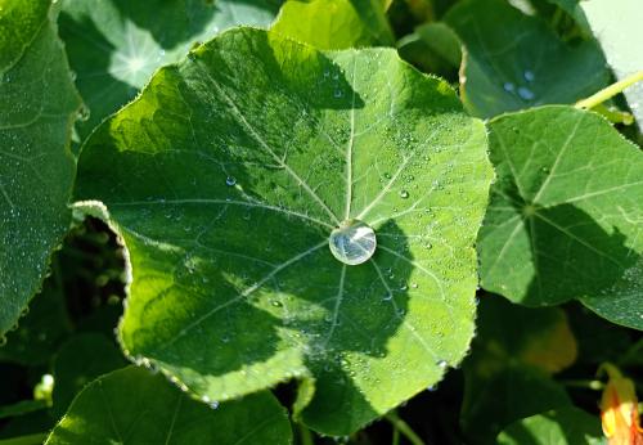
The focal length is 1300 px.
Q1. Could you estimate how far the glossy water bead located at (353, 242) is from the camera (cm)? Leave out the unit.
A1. 22

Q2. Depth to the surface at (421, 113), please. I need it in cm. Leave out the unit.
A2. 22

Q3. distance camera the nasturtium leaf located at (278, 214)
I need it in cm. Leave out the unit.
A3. 22

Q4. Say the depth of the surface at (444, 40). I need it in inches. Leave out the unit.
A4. 11

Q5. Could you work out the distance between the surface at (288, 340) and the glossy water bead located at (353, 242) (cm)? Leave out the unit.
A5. 2

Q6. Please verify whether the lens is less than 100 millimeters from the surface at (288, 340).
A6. No.

